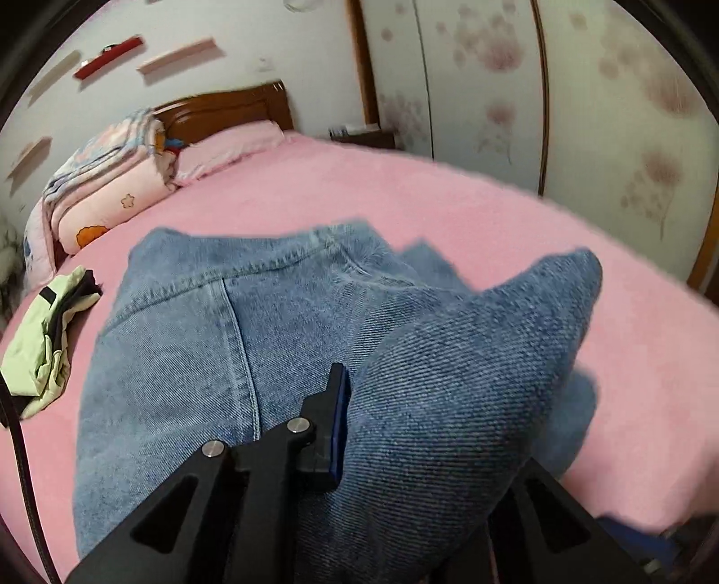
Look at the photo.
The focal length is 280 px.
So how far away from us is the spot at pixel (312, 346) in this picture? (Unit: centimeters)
13.7 centimeters
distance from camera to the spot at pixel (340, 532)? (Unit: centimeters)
6.3 centimeters
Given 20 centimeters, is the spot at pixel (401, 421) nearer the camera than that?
Yes
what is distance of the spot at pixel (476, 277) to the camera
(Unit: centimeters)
28.6 centimeters
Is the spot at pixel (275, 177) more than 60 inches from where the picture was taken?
No
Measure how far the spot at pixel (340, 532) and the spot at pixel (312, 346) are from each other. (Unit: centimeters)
9.0 centimeters
